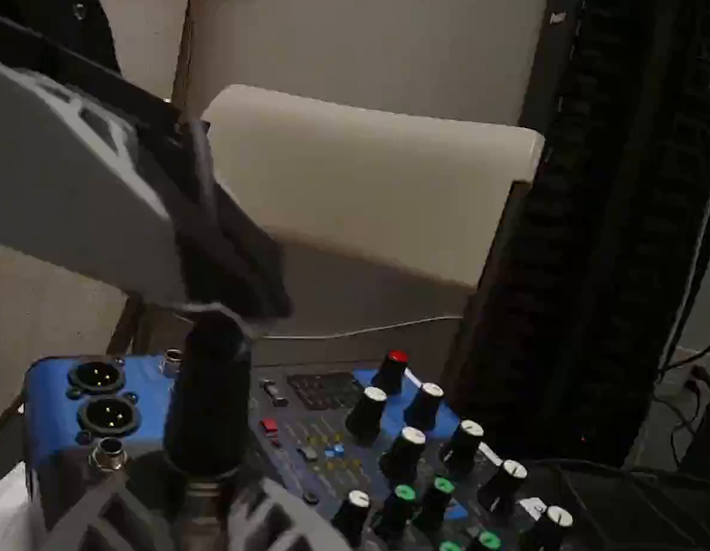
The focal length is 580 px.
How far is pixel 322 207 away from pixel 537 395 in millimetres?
581

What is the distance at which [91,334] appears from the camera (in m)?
0.893

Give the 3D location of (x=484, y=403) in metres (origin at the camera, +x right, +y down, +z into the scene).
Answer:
(0.247, 0.236, 1.139)

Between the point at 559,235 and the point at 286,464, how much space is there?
0.941 m

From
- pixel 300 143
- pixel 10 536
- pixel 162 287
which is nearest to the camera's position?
pixel 162 287

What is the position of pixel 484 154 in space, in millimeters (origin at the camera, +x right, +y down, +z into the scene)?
(162, -151, 771)

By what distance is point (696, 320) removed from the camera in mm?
1251

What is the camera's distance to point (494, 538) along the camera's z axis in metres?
0.191

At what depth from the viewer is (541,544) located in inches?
8.19

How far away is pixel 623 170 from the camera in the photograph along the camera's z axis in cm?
100.5

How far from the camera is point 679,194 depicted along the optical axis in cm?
104.6

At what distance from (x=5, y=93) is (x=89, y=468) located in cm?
12.2

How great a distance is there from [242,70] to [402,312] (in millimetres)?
554

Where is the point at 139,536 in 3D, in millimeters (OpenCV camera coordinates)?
(-33, 43, 86)

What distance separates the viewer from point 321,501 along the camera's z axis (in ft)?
0.657

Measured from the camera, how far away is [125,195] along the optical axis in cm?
7.8

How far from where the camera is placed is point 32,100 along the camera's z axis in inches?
3.18

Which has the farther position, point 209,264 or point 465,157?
point 465,157

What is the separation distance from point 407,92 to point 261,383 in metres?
0.921

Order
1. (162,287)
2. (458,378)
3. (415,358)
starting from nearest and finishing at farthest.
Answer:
(162,287)
(458,378)
(415,358)

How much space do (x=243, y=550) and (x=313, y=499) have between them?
0.119m

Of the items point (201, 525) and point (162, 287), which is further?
point (201, 525)

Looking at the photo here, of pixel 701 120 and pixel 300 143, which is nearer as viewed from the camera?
pixel 300 143
